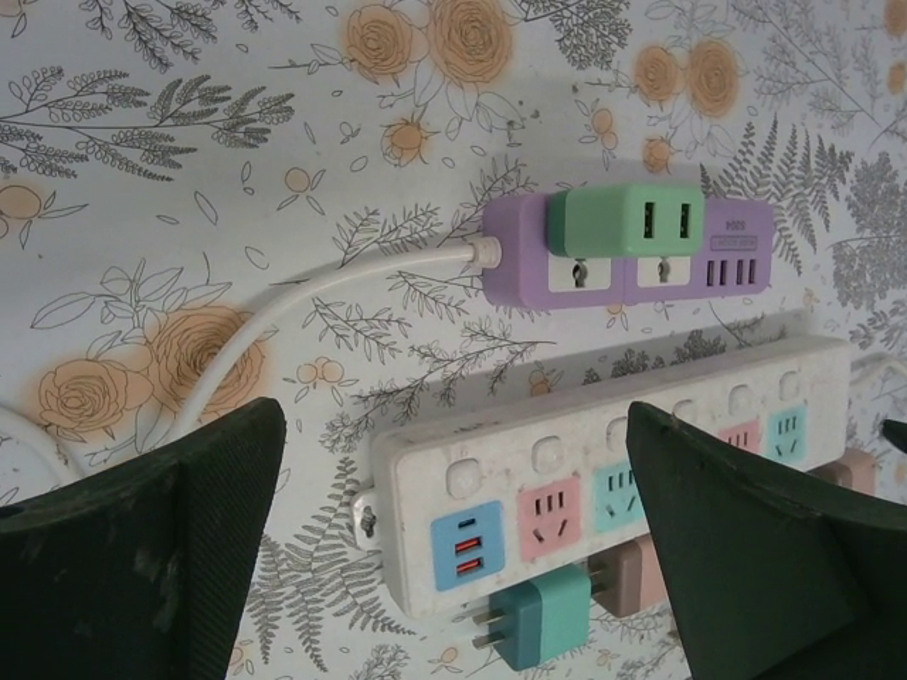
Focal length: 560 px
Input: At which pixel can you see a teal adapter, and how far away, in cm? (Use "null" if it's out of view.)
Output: (536, 626), 26.4 centimeters
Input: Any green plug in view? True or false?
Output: true
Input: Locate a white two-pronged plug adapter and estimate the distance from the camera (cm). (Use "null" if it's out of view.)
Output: null
